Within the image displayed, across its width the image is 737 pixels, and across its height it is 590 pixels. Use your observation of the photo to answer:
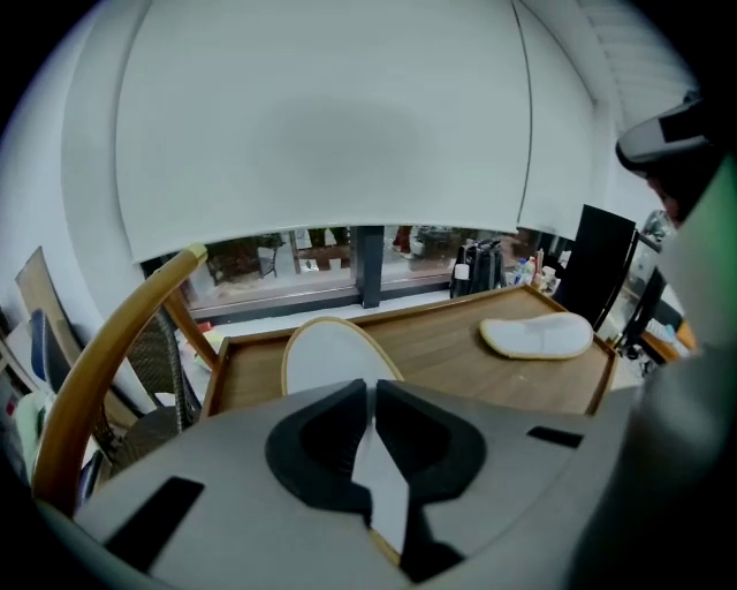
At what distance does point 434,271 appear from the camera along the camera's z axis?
1031 millimetres

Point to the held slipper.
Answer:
(328, 358)

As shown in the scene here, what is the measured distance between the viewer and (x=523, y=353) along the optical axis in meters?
0.204

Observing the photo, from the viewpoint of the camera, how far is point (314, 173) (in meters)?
0.421

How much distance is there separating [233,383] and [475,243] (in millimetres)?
919

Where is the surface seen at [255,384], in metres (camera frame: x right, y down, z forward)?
(-0.130, 0.102, 0.167)

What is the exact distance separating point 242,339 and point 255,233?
0.381m

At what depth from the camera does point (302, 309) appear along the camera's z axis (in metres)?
0.730

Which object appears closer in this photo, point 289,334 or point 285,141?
point 289,334

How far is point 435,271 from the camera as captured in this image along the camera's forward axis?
3.380 ft

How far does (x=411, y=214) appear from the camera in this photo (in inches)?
22.37

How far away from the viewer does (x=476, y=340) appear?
0.238 m

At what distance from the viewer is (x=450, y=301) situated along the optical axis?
0.987ft

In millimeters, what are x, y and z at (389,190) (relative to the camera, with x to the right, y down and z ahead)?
(69, -337, 506)

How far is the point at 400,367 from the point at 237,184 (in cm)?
58.4

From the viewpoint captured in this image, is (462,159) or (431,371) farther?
(462,159)

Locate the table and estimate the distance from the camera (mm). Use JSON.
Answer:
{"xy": [461, 363], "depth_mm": 207}

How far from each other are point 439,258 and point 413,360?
1.011 m

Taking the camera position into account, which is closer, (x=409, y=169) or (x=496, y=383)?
(x=496, y=383)
